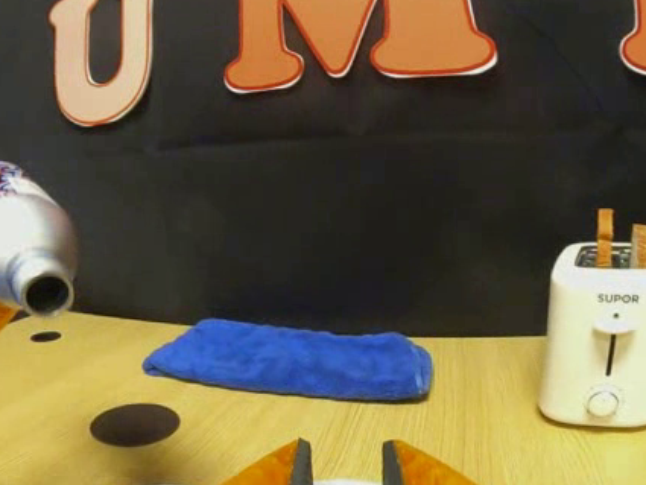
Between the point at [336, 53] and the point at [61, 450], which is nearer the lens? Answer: the point at [61, 450]
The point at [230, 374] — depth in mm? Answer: 511mm
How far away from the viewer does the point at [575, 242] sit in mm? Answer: 504mm
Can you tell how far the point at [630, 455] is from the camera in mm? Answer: 288mm
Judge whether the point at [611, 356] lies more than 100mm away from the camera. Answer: yes
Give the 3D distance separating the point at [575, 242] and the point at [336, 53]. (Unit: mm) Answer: 381mm
